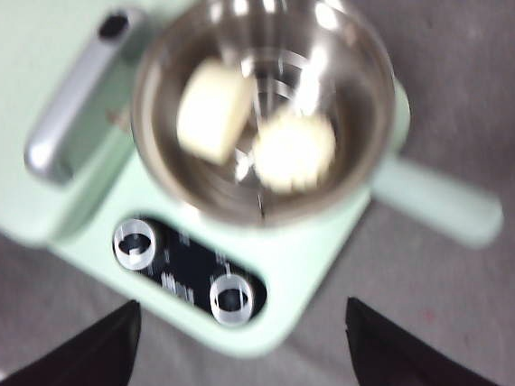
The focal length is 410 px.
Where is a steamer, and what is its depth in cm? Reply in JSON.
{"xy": [264, 193], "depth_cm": 26.3}
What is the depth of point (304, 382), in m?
0.366
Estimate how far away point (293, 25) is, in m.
0.250
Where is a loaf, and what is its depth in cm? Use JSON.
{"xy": [214, 110], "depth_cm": 26.0}
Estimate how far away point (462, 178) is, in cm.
36.7
